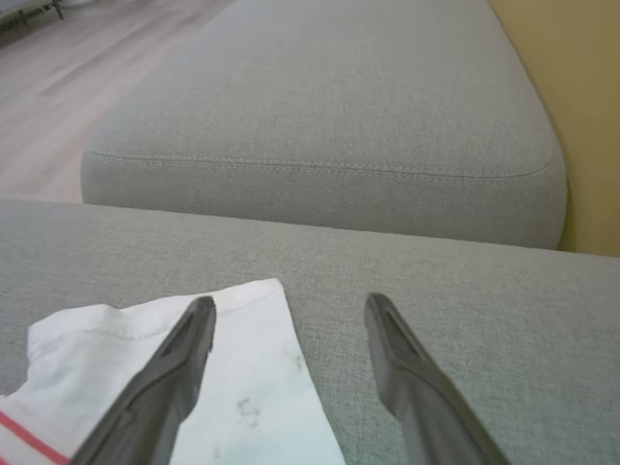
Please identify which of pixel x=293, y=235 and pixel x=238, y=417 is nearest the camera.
Pixel x=238, y=417.
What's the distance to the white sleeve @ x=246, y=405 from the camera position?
Roughly 144 mm.
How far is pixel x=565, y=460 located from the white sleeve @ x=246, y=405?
Roughly 121 mm.
